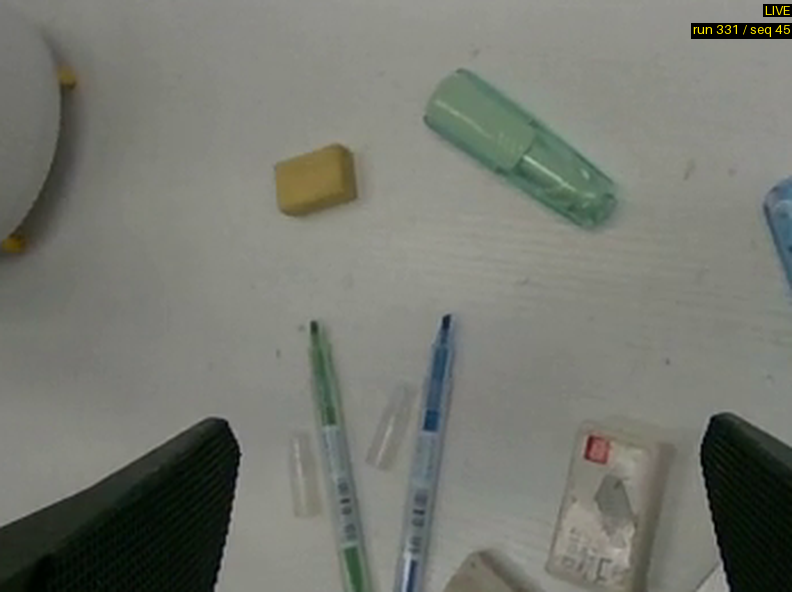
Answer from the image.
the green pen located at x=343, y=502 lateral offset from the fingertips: left 51 millimeters
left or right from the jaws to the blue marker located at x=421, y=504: left
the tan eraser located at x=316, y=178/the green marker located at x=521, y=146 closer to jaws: the green marker
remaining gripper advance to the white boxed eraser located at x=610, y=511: 57 millimeters
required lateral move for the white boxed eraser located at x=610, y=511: right
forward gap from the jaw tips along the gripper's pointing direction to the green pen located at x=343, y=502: 87 millimeters
